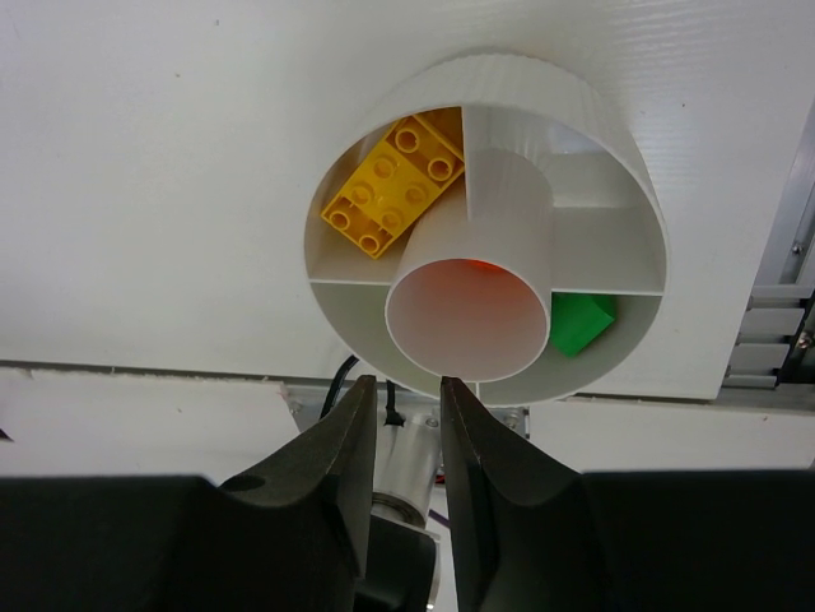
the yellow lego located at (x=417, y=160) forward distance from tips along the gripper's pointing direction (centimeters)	9.1
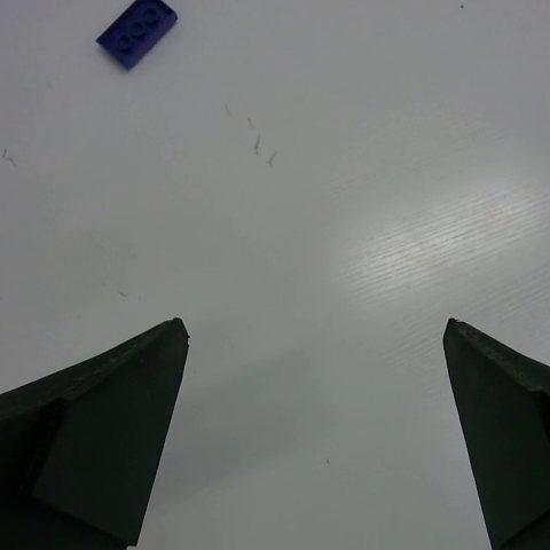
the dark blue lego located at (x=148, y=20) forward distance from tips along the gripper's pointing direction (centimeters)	32.6
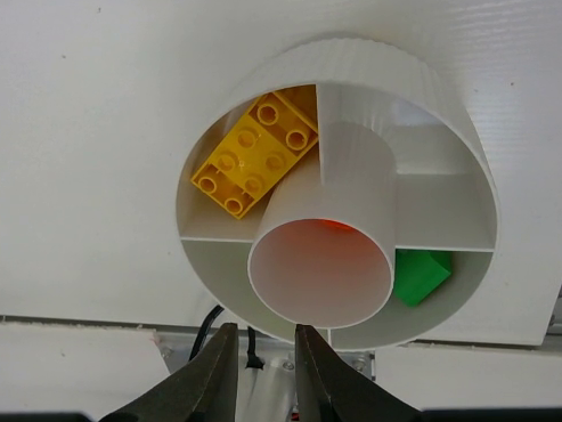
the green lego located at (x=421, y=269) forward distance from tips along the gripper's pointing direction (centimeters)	6.9
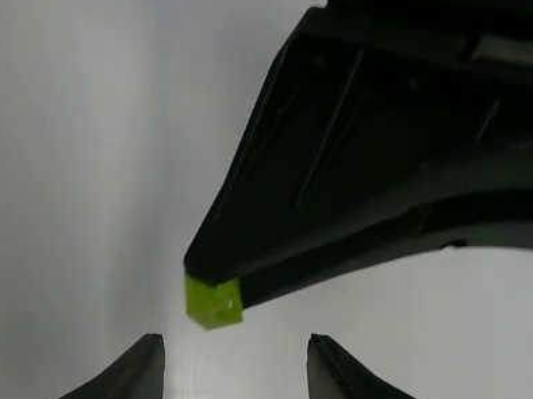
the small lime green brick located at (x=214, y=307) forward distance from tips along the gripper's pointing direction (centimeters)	1.7
